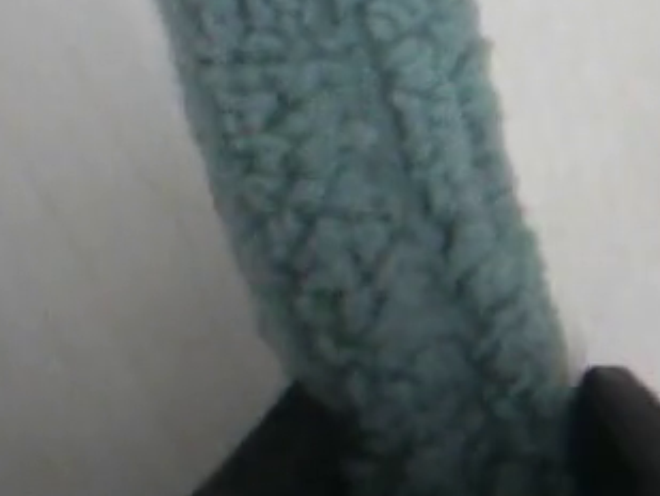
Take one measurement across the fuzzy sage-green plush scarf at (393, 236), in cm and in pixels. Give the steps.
Physical size ≈ 3.0 cm
Edge pixels: (246, 273), (518, 205)
Apparent size = √((518 - 246)² + (273 - 205)²) = 280 px
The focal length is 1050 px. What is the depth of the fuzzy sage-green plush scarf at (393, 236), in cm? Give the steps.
Distance = focal length × physical size / apparent size = 1050 × 3.0 / 280 = 11.2 cm
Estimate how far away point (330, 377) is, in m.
0.110
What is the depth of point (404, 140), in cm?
10.9
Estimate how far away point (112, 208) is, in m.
0.116
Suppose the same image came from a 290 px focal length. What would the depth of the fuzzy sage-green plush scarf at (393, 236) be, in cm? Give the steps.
Distance = focal length × physical size / apparent size = 290 × 3.0 / 280 = 3.1 cm
